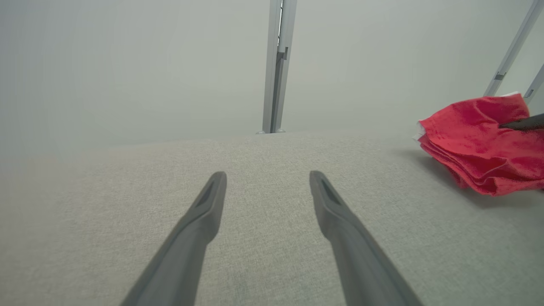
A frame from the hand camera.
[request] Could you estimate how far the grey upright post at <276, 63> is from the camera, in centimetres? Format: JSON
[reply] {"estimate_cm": 59.9}
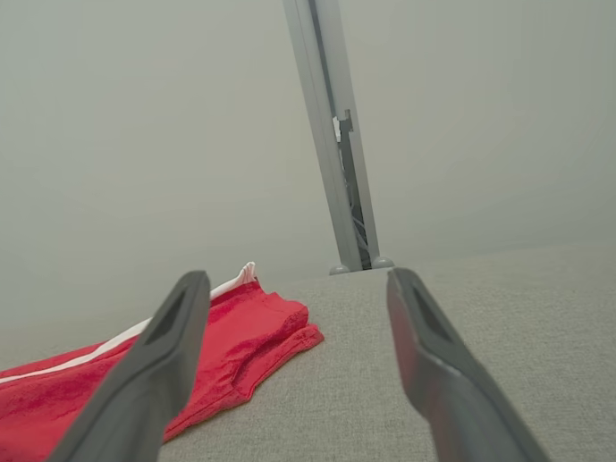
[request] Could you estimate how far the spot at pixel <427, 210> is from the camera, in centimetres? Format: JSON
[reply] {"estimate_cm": 69.3}
